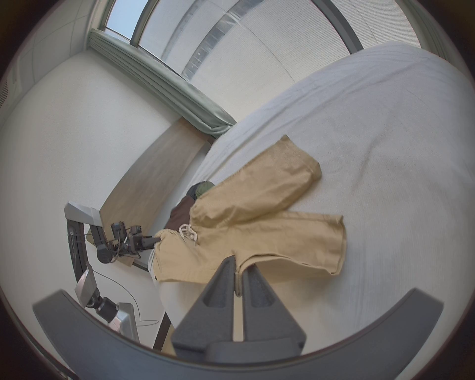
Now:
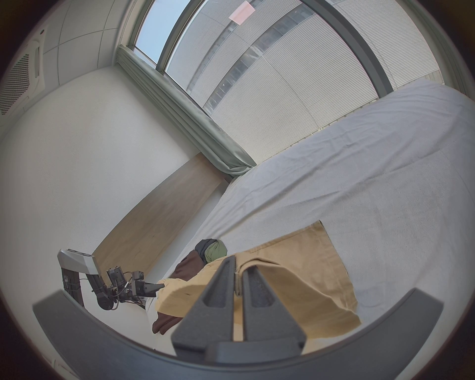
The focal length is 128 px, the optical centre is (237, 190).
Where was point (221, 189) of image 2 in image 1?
[205, 150]
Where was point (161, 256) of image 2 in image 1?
[156, 215]
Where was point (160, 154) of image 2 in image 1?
[143, 122]
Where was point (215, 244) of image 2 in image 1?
[204, 183]
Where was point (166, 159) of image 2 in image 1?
[149, 127]
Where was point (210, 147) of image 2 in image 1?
[191, 110]
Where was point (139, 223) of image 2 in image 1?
[131, 188]
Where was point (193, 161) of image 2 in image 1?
[175, 125]
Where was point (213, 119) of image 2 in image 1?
[191, 83]
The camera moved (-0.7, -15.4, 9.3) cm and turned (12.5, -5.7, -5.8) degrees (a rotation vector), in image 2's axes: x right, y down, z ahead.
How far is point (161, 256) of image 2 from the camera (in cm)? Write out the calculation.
In image 1: (156, 215)
Lens distortion: too large to triangulate
Estimated depth ≈ 79.9 cm
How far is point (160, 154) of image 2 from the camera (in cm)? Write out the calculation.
In image 1: (143, 122)
Lens distortion: too large to triangulate
Estimated depth ≈ 110.2 cm
